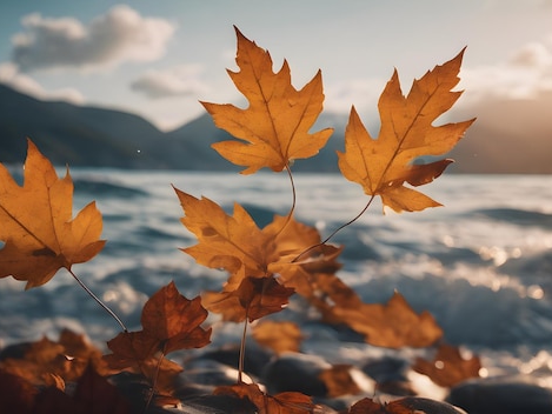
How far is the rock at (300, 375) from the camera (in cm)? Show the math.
Edge pixels: (262, 377), (325, 384)
True size ≈ 19.5 cm
Size in the image = √((325 - 262)² + (384 - 377)²) = 63 px
Focal length ≈ 450 px
Depth = focal length · true size / size in the image = 450 · 19.5 / 63 = 139.3 cm
